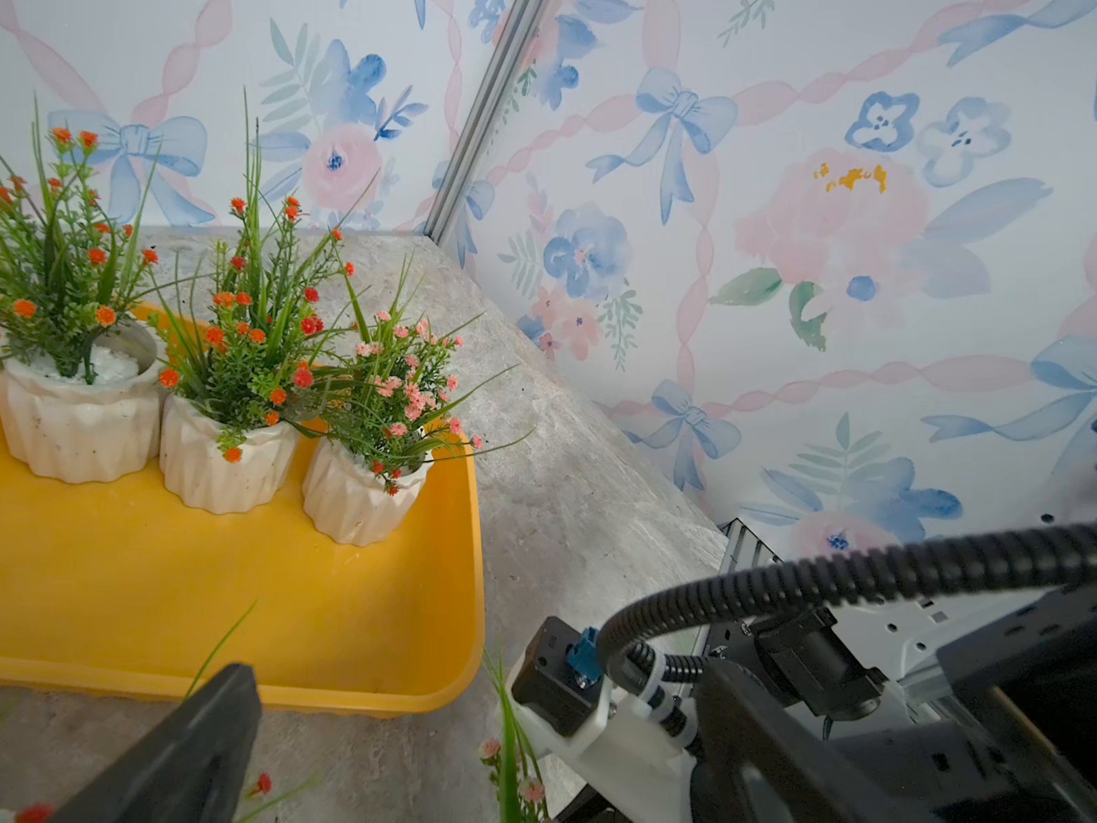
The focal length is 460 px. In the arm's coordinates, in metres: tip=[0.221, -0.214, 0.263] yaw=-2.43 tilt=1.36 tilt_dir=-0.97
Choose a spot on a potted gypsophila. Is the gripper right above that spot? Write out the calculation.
Potted gypsophila: pixel (77, 426)
Going straight down, the gripper lands: below the image
Error right in the image ≈ -0.181 m
Error up in the image ≈ 0.172 m
Image right, in the arm's axes = (cos(yaw), sin(yaw)) = (cos(-2.43), sin(-2.43)) = (-0.757, -0.653)
Image up, in the arm's axes = (-sin(yaw), cos(yaw)) = (0.653, -0.757)
Move = error right · image right + error up · image up = -0.181 · (-0.757, -0.653) + 0.172 · (0.653, -0.757) = (0.249, -0.012) m
New position = tip + move = (0.221, -0.214) + (0.249, -0.012) = (0.470, -0.226) m
Distance to move = √(0.249² + (-0.012)²) = 0.249 m
Lined up (within 0.02 m)? 0.249 ≥ 0.02, so no
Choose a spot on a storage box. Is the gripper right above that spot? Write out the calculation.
Storage box: pixel (116, 571)
Going straight down, the gripper lands: below the image
Error right in the image ≈ -0.135 m
Error up in the image ≈ 0.123 m
Image right, in the arm's axes = (cos(yaw), sin(yaw)) = (cos(-2.43), sin(-2.43)) = (-0.757, -0.653)
Image up, in the arm's axes = (-sin(yaw), cos(yaw)) = (0.653, -0.757)
Move = error right · image right + error up · image up = -0.135 · (-0.757, -0.653) + 0.123 · (0.653, -0.757) = (0.183, -0.005) m
New position = tip + move = (0.221, -0.214) + (0.183, -0.005) = (0.404, -0.219) m
Distance to move = √(0.183² + (-0.005)²) = 0.183 m
Lined up (within 0.02 m)? 0.183 ≥ 0.02, so no
